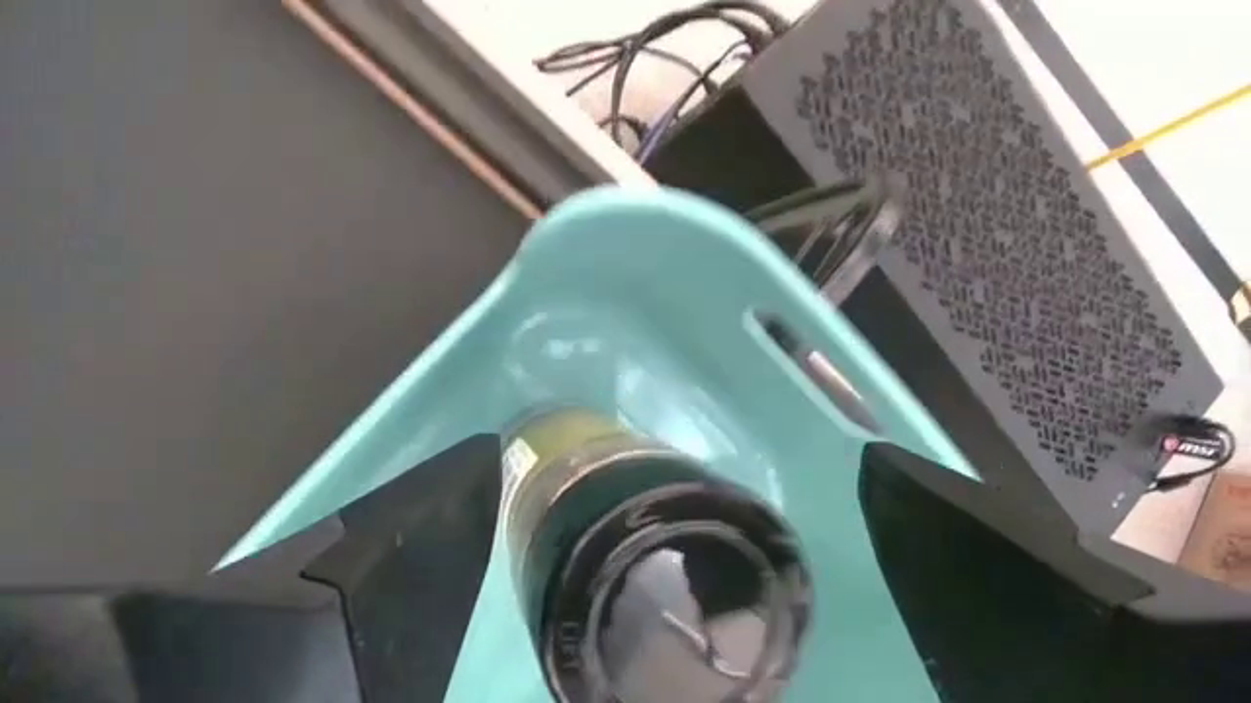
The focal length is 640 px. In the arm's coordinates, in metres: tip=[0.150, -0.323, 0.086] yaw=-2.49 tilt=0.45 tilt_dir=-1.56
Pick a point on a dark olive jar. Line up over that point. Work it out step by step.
Dark olive jar: pixel (655, 547)
Where the gripper would land: (691, 460)
Error right in the image ≈ -0.011 m
Error up in the image ≈ -0.011 m
Image right, in the arm's axes = (cos(yaw), sin(yaw)) = (cos(-2.49), sin(-2.49)) = (-0.795, -0.606)
Image up, in the arm's axes = (-sin(yaw), cos(yaw)) = (0.606, -0.795)
Move = error right · image right + error up · image up = -0.011 · (-0.795, -0.606) + (-0.011) · (0.606, -0.795) = (0.002, 0.015) m
New position = tip + move = (0.150, -0.323) + (0.002, 0.015) = (0.152, -0.308) m
Length of the move = √(0.002² + 0.015²) = 0.015 m
Lined up before the move (within 0.02 m)? 0.015 < 0.02, so yes
